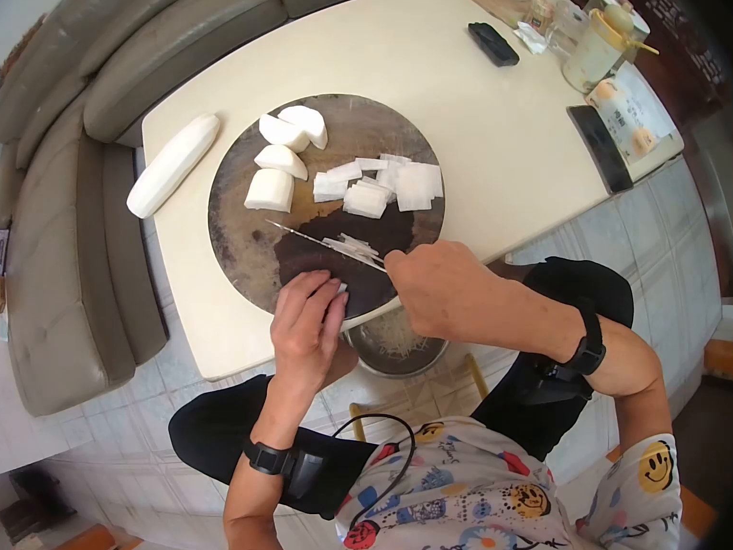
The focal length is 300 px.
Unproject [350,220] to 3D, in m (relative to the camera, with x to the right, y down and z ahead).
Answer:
(-0.018, -0.064, 0.340)

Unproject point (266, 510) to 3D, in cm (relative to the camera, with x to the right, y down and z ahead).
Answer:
(-11.6, 29.8, 26.7)

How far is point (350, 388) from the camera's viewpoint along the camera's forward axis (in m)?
0.840

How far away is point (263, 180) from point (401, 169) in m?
0.166

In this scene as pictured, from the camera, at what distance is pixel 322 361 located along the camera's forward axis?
29.3cm

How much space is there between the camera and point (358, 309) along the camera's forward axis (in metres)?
0.334

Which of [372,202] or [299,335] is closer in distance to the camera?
[299,335]

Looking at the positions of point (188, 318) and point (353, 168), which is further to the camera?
point (188, 318)

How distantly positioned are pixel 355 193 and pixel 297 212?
77 mm

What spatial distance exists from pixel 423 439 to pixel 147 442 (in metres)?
1.300

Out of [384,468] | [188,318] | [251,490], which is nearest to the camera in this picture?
[251,490]

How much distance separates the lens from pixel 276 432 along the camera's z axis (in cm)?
28.7

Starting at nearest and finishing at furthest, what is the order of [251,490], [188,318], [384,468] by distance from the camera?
[251,490]
[384,468]
[188,318]

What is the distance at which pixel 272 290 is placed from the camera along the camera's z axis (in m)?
0.343

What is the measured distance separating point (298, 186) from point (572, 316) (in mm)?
330

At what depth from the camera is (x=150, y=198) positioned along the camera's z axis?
366 mm

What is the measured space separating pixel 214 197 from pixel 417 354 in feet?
2.218

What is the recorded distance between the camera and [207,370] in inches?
15.28

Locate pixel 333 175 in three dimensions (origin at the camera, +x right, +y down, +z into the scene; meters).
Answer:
(-0.038, -0.120, 0.339)

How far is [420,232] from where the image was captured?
1.084 ft

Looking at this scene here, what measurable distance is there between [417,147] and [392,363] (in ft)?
2.023

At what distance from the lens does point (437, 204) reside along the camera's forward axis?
12.95 inches
